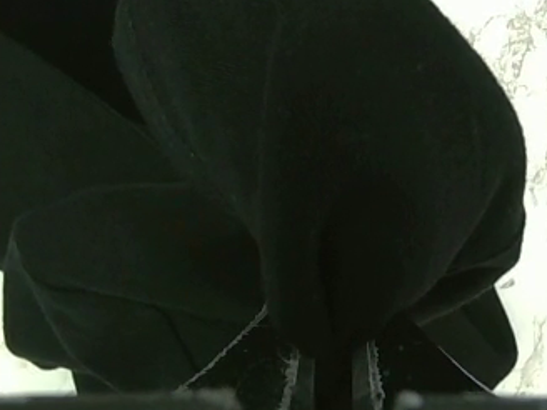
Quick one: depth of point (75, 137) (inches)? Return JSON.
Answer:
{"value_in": 12.7}
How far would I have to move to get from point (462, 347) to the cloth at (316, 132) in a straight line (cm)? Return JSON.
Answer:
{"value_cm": 34.5}
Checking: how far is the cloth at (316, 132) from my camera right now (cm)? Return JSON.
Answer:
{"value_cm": 11.0}
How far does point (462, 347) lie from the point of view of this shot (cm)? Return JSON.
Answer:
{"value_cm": 41.7}
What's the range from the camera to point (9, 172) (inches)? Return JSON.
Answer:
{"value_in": 12.6}
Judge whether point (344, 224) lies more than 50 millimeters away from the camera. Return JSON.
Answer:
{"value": true}
